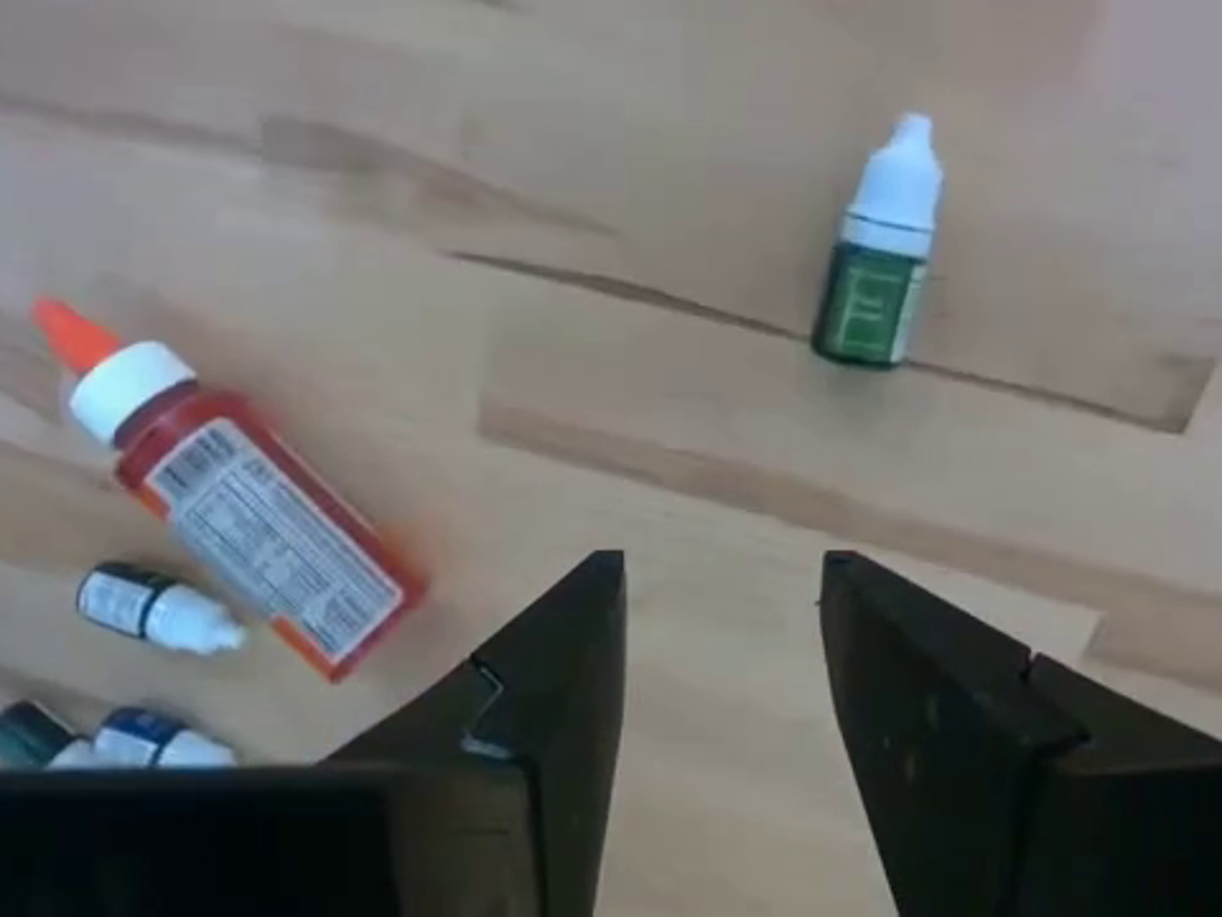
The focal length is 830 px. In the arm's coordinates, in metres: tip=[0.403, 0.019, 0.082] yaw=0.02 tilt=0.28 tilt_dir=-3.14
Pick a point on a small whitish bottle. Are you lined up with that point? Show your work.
Small whitish bottle: pixel (136, 599)
Spot straight below the gripper: (812, 407)
Gap right in the picture ≈ -0.186 m
Gap up in the picture ≈ -0.067 m
Picture right, in the arm's axes = (cos(yaw), sin(yaw)) = (cos(0.02), sin(0.02)) = (1.000, 0.020)
Picture up, in the arm's axes = (-sin(yaw), cos(yaw)) = (-0.020, 1.000)
Move = gap right × picture right + gap up × picture up = -0.186 × (1.000, 0.020) + (-0.067) × (-0.020, 1.000) = (-0.185, -0.071) m
Goal = tip + move = (0.403, 0.019) + (-0.185, -0.071) = (0.218, -0.052) m
Distance to move = √((-0.185)² + (-0.071)²) = 0.198 m
Lined up (within 0.02 m)? 0.198 ≥ 0.02, so no
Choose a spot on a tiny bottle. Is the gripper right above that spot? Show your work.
Tiny bottle: pixel (887, 230)
Spot straight below the gripper: (812, 407)
Gap right in the picture ≈ 0.013 m
Gap up in the picture ≈ 0.041 m
Picture right, in the arm's axes = (cos(yaw), sin(yaw)) = (cos(0.02), sin(0.02)) = (1.000, 0.020)
Picture up, in the arm's axes = (-sin(yaw), cos(yaw)) = (-0.020, 1.000)
Move = gap right × picture right + gap up × picture up = 0.013 × (1.000, 0.020) + 0.041 × (-0.020, 1.000) = (0.012, 0.041) m
Goal = tip + move = (0.403, 0.019) + (0.012, 0.041) = (0.415, 0.060) m
Distance to move = √(0.012² + 0.041²) = 0.043 m
Lined up (within 0.02 m)? 0.043 ≥ 0.02, so no
